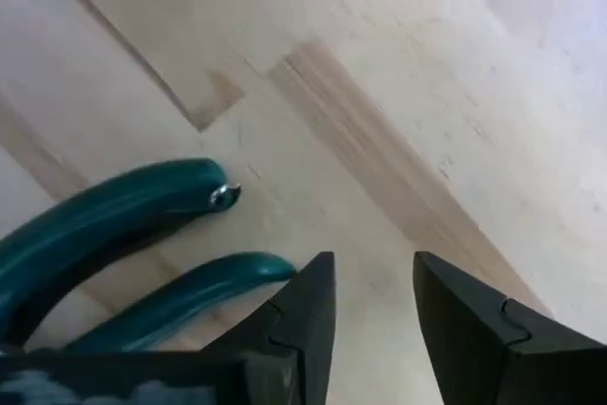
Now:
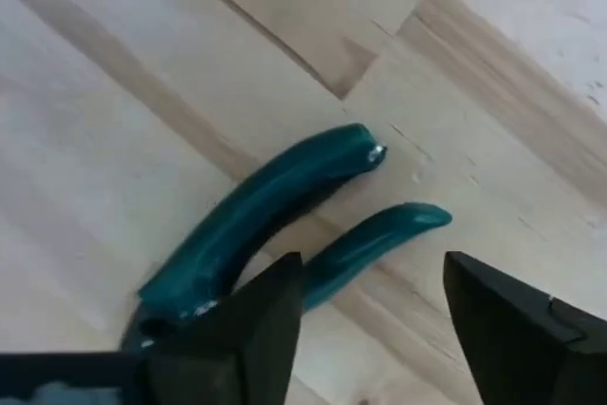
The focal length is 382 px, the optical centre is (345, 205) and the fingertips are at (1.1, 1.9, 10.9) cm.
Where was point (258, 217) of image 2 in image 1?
[77, 246]
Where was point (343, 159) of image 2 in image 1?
[190, 193]
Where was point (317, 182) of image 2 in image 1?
[158, 214]
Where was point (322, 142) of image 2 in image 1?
[168, 171]
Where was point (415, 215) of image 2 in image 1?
[258, 265]
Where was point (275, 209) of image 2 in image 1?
[101, 238]
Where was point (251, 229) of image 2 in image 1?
[65, 260]
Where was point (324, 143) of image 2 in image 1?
[171, 173]
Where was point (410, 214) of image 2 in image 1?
[253, 263]
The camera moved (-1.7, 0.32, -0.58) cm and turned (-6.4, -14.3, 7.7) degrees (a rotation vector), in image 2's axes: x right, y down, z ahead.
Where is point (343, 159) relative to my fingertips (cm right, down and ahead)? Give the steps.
In image 1: (190, 193)
Lens distortion: small
With the camera's turn undone = (190, 193) rotated by (6.4, 14.3, -7.7) degrees = (289, 166)
Shift in x = 289 − 343 = -54 px
Pixels from centre = 289 − 345 = -56 px
Depth = (focal length × move right − pixels from centre × move ahead) / shift = (382 × (-1.7) − (-56) × (-0.58)) / (-54) = (-649.4 − 32.48) / (-54) = -681.88 / (-54) = 12.6 cm
Right of the camera = (x − centre x) × depth / focal length = (343 − 345) × 12.6 / 382 = -0.1 cm
Down from the camera = (y − centre y) × depth / focal length = (159 − 205) × 12.6 / 382 = -1.5 cm
Offset = (right, down, depth) − fingertips = (-0.1, -1.5, 12.6) − (1.1, 1.9, 10.9) = (-1.2, -3.4, 1.7) cm
Is that point where the fingertips would close? no
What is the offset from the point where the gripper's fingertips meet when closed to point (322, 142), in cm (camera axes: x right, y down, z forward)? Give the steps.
In image 1: (168, 171)
Lens distortion: small
With the camera's turn undone = (168, 171) rotated by (6.4, 14.3, -7.7) degrees = (267, 148)
Shift in x = 267 − 322 = -55 px
Pixels from centre = 267 − 345 = -78 px
Depth = (focal length × move right − pixels from centre × move ahead) / shift = (382 × (-1.7) − (-78) × (-0.58)) / (-55) = (-649.4 − 45.24) / (-55) = -694.64 / (-55) = 12.6 cm
Right of the camera = (x − centre x) × depth / focal length = (322 − 345) × 12.6 / 382 = -0.8 cm
Down from the camera = (y − centre y) × depth / focal length = (142 − 205) × 12.6 / 382 = -2.1 cm
Offset = (right, down, depth) − fingertips = (-0.8, -2.1, 12.6) − (1.1, 1.9, 10.9) = (-1.9, -4.0, 1.7) cm
Is that point where the fingertips would close? no
